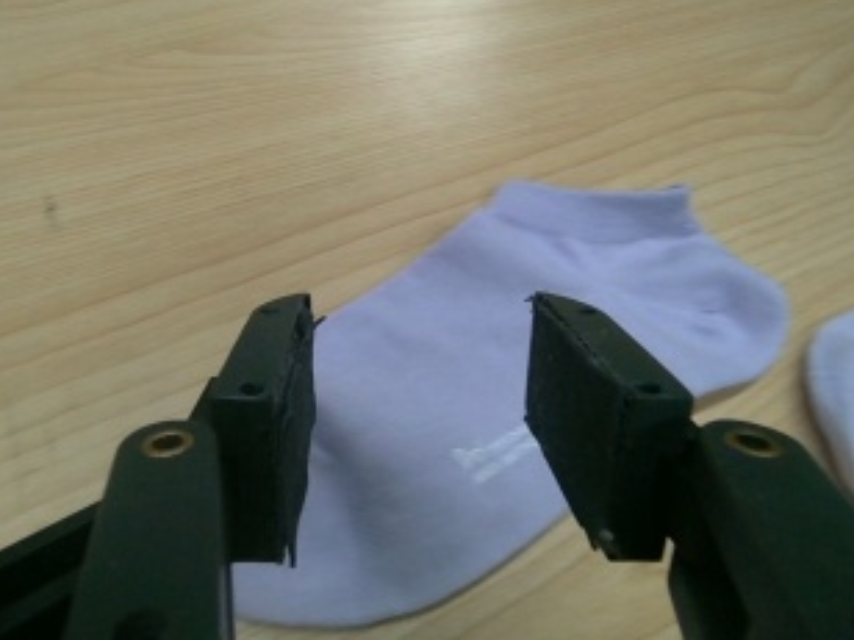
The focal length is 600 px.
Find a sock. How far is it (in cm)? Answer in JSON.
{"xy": [431, 491], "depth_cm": 14.8}
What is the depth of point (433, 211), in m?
0.20
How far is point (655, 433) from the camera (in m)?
0.07
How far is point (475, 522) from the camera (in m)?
0.15
